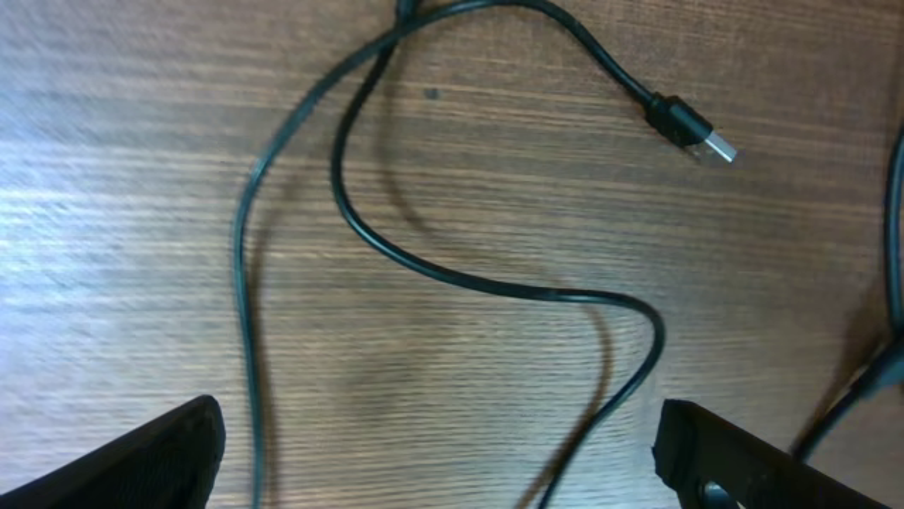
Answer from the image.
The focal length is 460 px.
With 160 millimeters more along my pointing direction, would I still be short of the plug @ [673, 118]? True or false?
False.
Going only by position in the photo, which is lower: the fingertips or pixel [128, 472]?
In the photo, pixel [128, 472] appears lower than the fingertips.
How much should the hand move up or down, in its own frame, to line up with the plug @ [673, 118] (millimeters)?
Move the gripper 49 millimeters up.
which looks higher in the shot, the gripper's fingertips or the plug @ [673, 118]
The plug @ [673, 118] is higher in the shot.
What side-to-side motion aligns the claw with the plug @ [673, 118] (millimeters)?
It comes to 73 millimeters right.
